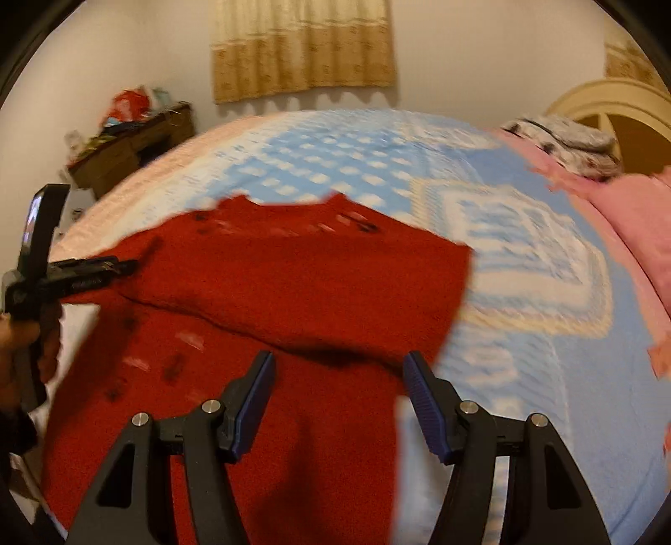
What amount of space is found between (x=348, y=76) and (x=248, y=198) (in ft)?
5.889

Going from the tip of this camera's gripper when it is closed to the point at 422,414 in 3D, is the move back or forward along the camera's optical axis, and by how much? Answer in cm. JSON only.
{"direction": "back", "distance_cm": 4.4}

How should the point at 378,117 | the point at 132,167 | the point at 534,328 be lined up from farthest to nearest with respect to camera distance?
the point at 132,167 > the point at 378,117 > the point at 534,328

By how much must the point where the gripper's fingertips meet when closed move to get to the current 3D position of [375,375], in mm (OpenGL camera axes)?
(22, -18, -30)

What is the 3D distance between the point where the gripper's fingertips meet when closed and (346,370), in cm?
4.0

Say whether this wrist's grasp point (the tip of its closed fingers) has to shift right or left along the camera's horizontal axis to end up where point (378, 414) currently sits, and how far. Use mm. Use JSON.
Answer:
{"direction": "right", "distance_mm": 23}

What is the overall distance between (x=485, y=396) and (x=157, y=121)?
2.443 metres

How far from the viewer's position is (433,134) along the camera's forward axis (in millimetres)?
628

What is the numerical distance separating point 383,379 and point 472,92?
214.5 cm

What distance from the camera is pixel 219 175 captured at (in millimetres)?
464

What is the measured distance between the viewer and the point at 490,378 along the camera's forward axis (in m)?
0.162

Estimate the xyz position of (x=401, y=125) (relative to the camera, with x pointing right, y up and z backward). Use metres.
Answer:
(0.210, 0.545, -0.720)

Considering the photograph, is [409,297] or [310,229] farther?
[310,229]

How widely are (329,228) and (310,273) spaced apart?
0.075 metres

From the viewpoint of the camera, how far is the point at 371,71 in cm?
136.2

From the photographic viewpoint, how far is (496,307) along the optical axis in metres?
0.208

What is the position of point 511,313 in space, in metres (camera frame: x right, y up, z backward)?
(0.159, -0.023, -0.201)

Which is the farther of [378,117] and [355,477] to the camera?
[378,117]

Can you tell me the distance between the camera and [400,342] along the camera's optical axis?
17.1 centimetres

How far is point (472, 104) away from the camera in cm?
139.1

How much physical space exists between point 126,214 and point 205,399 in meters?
0.518

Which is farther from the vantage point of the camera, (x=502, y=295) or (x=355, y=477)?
(x=502, y=295)

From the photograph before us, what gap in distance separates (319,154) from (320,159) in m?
0.036

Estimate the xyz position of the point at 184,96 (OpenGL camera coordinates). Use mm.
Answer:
(-1452, 1818, -1608)

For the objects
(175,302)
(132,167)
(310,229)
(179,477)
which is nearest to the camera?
(179,477)

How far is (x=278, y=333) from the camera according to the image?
183 mm

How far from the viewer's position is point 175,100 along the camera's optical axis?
1625mm
